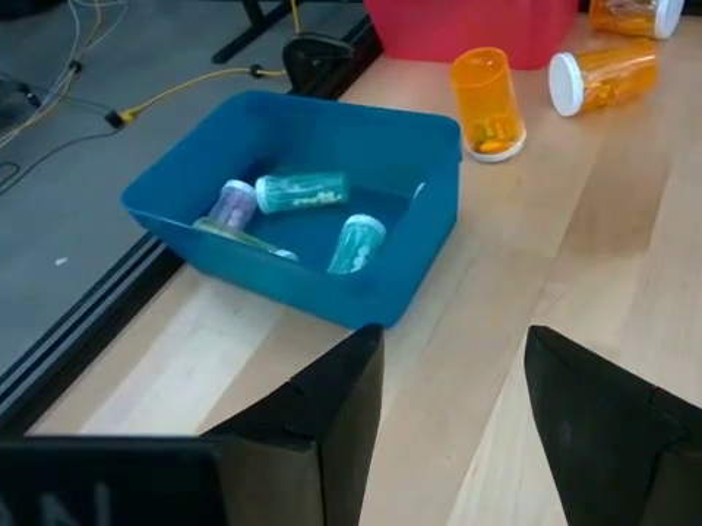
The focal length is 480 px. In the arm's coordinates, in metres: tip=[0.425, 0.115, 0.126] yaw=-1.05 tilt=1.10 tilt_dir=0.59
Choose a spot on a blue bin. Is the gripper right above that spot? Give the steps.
Blue bin: pixel (271, 133)
Spot straight below the gripper: (484, 516)
Offset right in the picture ≈ -0.133 m
Offset up in the picture ≈ 0.261 m
Picture right, in the arm's axes = (cos(yaw), sin(yaw)) = (cos(-1.05), sin(-1.05)) = (0.498, -0.867)
Picture up, in the arm's axes = (-sin(yaw), cos(yaw)) = (0.867, 0.498)
Move = offset right × picture right + offset up × picture up = -0.133 × (0.498, -0.867) + 0.261 × (0.867, 0.498) = (0.160, 0.245) m
New position = tip + move = (0.425, 0.115) + (0.160, 0.245) = (0.585, 0.360) m
Distance to move = √(0.160² + 0.245²) = 0.293 m
Lined up (within 0.02 m)? 0.293 ≥ 0.02, so no
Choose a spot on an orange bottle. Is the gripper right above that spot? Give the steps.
Orange bottle: pixel (600, 78)
Spot straight below the gripper: (484, 516)
Offset right in the picture ≈ 0.115 m
Offset up in the picture ≈ 0.274 m
Picture right, in the arm's axes = (cos(yaw), sin(yaw)) = (cos(-1.05), sin(-1.05)) = (0.498, -0.867)
Picture up, in the arm's axes = (-sin(yaw), cos(yaw)) = (0.867, 0.498)
Move = offset right × picture right + offset up × picture up = 0.115 × (0.498, -0.867) + 0.274 × (0.867, 0.498) = (0.295, 0.037) m
New position = tip + move = (0.425, 0.115) + (0.295, 0.037) = (0.720, 0.152) m
Distance to move = √(0.295² + 0.037²) = 0.297 m
Lined up (within 0.02 m)? 0.297 ≥ 0.02, so no
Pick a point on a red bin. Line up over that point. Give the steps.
Red bin: pixel (430, 29)
Spot straight below the gripper: (484, 516)
Offset right in the picture ≈ -0.005 m
Offset up in the picture ≈ 0.389 m
Picture right, in the arm's axes = (cos(yaw), sin(yaw)) = (cos(-1.05), sin(-1.05)) = (0.498, -0.867)
Picture up, in the arm's axes = (-sin(yaw), cos(yaw)) = (0.867, 0.498)
Move = offset right × picture right + offset up × picture up = -0.005 × (0.498, -0.867) + 0.389 × (0.867, 0.498) = (0.335, 0.198) m
New position = tip + move = (0.425, 0.115) + (0.335, 0.198) = (0.760, 0.313) m
Distance to move = √(0.335² + 0.198²) = 0.389 m
Already lined up (within 0.02 m)? 0.389 ≥ 0.02, so no
